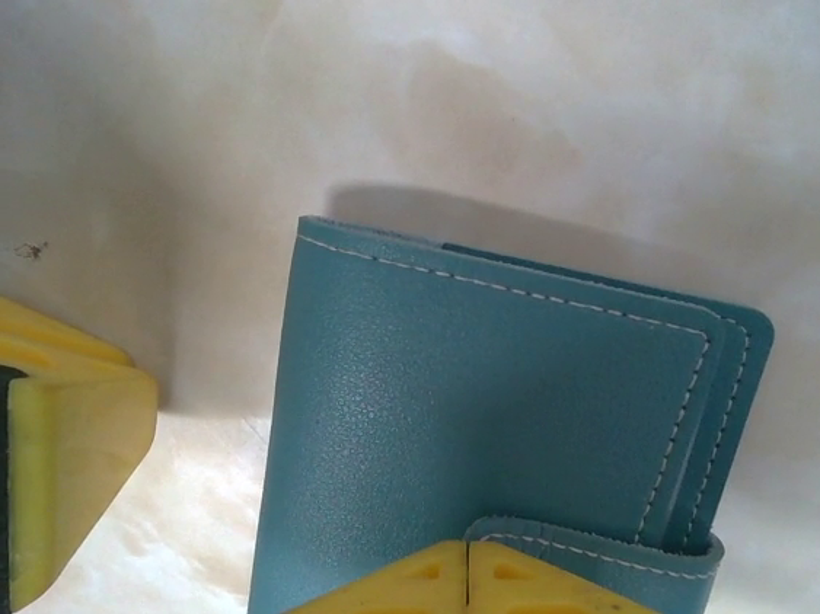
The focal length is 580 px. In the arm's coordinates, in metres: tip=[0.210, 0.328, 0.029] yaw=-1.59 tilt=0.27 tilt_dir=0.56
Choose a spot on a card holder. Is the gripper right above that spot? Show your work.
Card holder: pixel (463, 392)
Where the gripper would land: (485, 507)
Gap right in the picture ≈ -0.002 m
Gap up in the picture ≈ 0.029 m
Picture right, in the arm's axes = (cos(yaw), sin(yaw)) = (cos(-1.59), sin(-1.59)) = (-0.019, -1.000)
Picture up, in the arm's axes = (-sin(yaw), cos(yaw)) = (1.000, -0.019)
Move = gap right × picture right + gap up × picture up = -0.002 × (-0.019, -1.000) + 0.029 × (1.000, -0.019) = (0.029, 0.001) m
Target = tip + move = (0.210, 0.328) + (0.029, 0.001) = (0.239, 0.329) m
Distance to move = √(0.029² + 0.001²) = 0.029 m
Lined up (within 0.02 m)? 0.029 ≥ 0.02, so no
